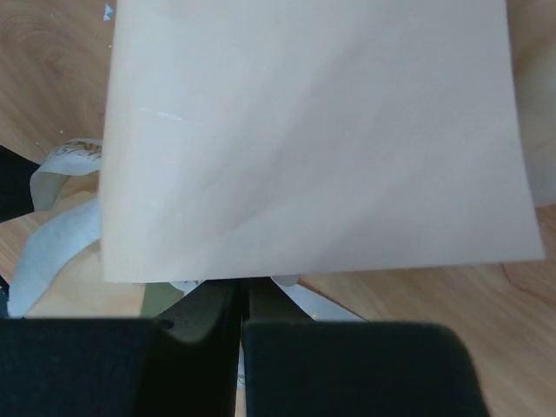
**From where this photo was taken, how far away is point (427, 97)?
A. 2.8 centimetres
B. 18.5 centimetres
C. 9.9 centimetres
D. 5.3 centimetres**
C.

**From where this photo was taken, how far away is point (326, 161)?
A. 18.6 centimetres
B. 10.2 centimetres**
B.

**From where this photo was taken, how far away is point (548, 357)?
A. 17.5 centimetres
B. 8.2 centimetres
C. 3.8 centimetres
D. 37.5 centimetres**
A.

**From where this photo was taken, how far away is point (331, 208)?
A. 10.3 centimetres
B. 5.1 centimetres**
A.

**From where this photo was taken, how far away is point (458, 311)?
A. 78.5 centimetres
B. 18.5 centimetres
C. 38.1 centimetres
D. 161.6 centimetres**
B.

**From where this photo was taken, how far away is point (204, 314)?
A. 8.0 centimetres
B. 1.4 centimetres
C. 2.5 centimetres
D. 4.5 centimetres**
A.

